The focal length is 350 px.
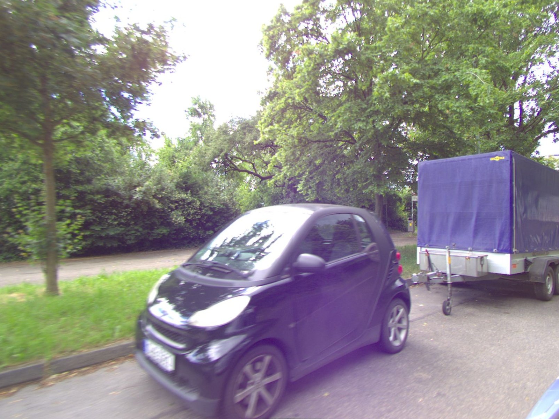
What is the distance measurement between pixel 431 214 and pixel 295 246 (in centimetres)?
323

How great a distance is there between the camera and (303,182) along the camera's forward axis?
12.4 m

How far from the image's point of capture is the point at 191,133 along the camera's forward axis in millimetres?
26747

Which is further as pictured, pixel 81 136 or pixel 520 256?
pixel 81 136

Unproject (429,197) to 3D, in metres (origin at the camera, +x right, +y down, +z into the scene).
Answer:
(2.76, -0.22, 6.29)

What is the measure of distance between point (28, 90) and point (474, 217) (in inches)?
264

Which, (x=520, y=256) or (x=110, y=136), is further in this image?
(x=110, y=136)

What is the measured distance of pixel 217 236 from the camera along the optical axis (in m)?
3.75

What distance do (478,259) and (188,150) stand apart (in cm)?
1850

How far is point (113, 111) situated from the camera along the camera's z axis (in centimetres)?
618

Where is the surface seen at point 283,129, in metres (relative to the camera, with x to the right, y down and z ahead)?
(0.12, -2.06, 9.27)

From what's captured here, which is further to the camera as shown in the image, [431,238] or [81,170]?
[81,170]

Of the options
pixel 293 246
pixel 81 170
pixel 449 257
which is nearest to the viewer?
pixel 293 246

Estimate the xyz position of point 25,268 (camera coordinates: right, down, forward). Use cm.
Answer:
(-694, 155, 975)

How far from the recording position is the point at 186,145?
24.2 m

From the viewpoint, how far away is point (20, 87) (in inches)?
151

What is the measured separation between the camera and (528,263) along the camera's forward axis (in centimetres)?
556

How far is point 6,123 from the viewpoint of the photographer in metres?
5.49

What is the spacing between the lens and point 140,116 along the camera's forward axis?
5.94 meters

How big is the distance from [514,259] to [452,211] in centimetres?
117

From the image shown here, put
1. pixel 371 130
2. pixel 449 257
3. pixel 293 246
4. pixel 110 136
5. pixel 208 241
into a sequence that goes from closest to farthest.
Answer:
pixel 208 241 → pixel 293 246 → pixel 449 257 → pixel 110 136 → pixel 371 130

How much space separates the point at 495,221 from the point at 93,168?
13.3 metres

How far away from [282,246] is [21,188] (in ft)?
33.3
